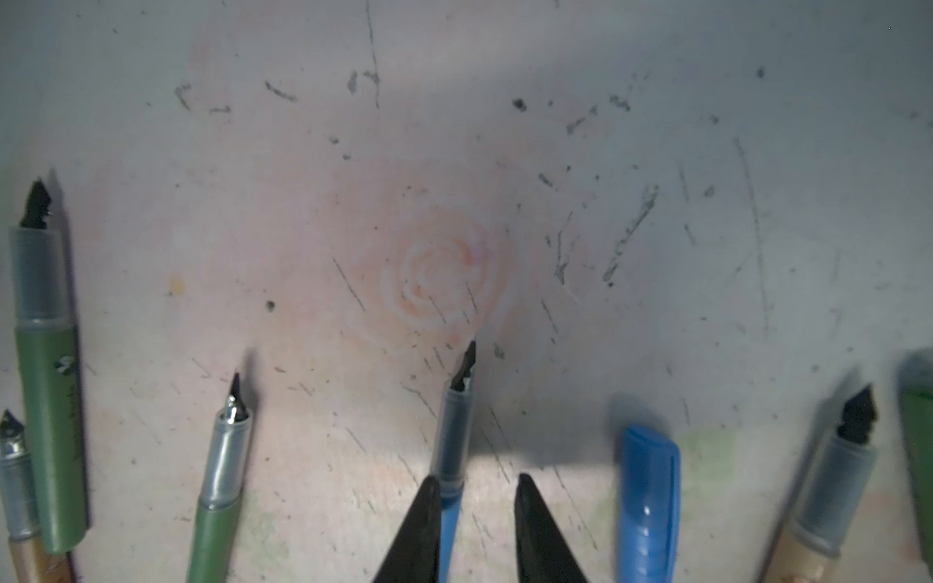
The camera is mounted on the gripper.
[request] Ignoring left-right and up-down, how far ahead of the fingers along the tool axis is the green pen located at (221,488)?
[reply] The approach-axis offset between the TCP and the green pen located at (221,488) is 0.007 meters.
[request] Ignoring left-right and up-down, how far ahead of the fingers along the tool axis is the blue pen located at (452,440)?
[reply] The approach-axis offset between the TCP and the blue pen located at (452,440) is 0.012 meters.
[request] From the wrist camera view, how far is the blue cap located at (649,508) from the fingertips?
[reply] The blue cap located at (649,508) is located 0.051 meters from the end effector's fingertips.
